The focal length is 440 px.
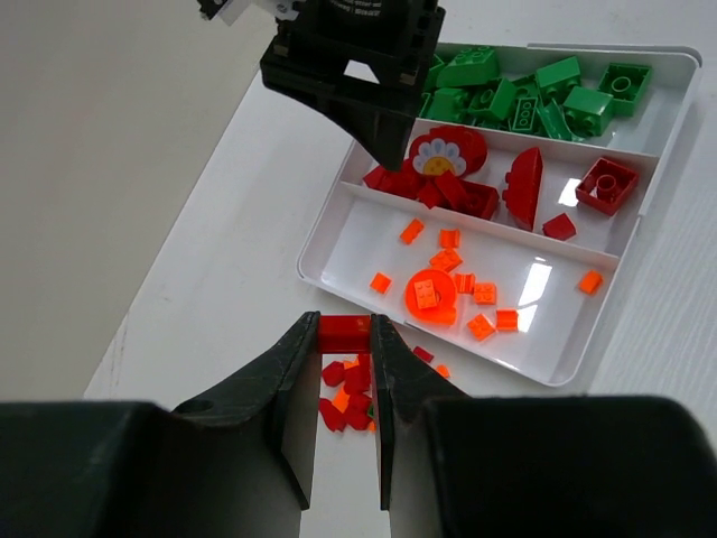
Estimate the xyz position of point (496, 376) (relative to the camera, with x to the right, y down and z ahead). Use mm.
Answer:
(109, 81, 353)

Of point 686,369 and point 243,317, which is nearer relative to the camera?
point 686,369

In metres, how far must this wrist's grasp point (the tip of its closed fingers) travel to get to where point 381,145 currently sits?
0.201

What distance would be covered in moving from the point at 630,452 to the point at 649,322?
0.339m

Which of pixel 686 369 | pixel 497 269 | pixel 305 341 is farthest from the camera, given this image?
pixel 497 269

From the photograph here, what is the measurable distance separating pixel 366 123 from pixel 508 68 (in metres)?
0.193

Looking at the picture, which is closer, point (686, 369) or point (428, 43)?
point (428, 43)

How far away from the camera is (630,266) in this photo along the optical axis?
328mm

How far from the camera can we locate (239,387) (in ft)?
0.273

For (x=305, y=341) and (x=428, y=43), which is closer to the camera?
(x=305, y=341)

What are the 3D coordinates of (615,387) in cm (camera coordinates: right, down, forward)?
(18.2, 8.0, 31.2)

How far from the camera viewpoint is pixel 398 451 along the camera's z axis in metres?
0.032

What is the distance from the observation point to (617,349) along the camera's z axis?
31.7cm

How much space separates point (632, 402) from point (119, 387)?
0.649 metres

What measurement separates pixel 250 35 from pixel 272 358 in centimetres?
62.3

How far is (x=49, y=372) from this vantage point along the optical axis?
21.95 inches

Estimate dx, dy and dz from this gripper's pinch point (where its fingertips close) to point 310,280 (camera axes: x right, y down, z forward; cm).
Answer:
(-4.3, -1.1, 27.6)

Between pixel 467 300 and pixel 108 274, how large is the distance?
46.6cm

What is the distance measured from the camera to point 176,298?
0.567 metres

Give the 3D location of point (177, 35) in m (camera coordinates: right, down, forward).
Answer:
(-0.224, -0.292, 0.528)

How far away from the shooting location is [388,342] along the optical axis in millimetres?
111

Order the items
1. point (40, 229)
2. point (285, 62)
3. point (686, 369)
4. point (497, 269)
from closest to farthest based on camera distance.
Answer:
point (285, 62) < point (686, 369) < point (497, 269) < point (40, 229)

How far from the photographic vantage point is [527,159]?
35.4 cm

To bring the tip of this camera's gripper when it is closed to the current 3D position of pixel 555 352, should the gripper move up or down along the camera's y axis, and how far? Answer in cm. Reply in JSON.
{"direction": "down", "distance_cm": 4.3}

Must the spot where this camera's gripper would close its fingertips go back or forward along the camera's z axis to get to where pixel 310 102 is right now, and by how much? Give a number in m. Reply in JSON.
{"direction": "forward", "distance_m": 0.134}

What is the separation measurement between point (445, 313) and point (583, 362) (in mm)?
110

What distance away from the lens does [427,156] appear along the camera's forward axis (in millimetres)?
393
